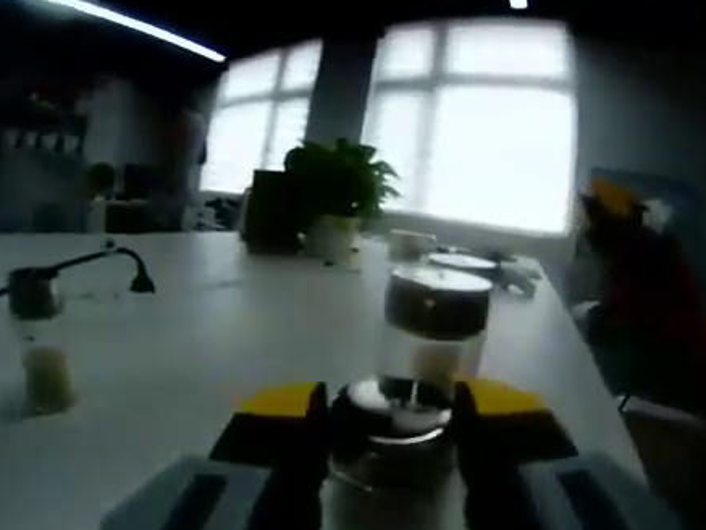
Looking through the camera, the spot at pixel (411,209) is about 274 centimetres away.
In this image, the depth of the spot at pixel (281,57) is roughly 345 centimetres.
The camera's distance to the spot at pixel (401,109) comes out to 271 centimetres.
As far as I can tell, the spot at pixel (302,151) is 103 centimetres from the camera.
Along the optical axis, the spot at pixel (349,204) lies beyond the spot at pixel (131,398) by 82 centimetres.
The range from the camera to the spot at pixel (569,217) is 206 centimetres.
